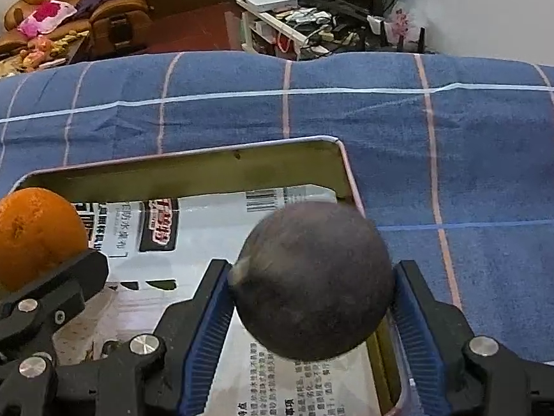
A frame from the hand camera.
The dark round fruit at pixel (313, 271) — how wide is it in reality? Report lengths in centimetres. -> About 4.4 cm.
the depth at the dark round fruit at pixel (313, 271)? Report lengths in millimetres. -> About 93 mm.
